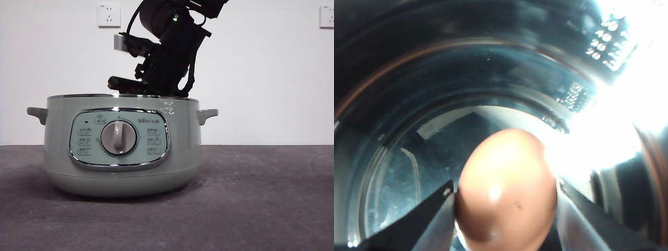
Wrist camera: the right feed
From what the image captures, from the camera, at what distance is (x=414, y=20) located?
0.150m

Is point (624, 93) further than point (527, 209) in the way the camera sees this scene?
Yes

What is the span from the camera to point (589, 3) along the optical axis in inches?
5.07

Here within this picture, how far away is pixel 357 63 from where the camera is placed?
0.155m

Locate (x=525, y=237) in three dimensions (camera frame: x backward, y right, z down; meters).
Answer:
(-0.108, 0.009, 0.040)

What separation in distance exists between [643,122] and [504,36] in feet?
0.270

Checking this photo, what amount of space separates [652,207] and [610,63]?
0.234 feet

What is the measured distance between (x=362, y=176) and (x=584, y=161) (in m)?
0.128

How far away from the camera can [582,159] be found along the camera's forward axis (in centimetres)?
18.3

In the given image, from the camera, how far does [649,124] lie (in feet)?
0.467

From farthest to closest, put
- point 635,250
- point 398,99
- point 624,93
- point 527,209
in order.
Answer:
point 398,99 > point 624,93 > point 527,209 > point 635,250

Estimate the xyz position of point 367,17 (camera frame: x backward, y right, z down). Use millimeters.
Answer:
(-140, -60, -49)

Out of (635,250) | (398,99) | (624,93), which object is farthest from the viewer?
(398,99)

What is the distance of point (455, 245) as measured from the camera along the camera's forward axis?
0.168 m

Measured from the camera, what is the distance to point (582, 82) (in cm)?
16.4

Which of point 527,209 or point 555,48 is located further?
point 555,48

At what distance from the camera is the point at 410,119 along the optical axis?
186mm

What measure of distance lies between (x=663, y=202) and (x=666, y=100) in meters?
0.047

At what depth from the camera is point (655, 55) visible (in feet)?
0.406

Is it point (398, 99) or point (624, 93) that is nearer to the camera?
point (624, 93)

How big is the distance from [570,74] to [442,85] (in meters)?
0.075

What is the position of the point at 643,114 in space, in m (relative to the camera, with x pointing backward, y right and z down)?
(-0.143, 0.067, -0.005)

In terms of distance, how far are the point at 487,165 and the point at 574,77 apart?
0.079 metres
